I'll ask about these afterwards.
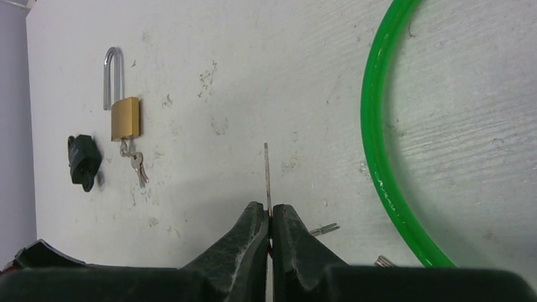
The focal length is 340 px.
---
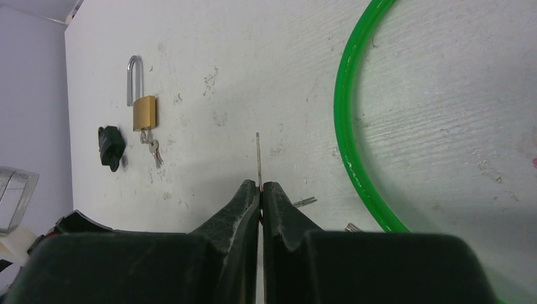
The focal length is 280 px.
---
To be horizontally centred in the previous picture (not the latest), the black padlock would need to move right.
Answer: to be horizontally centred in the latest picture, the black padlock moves right.
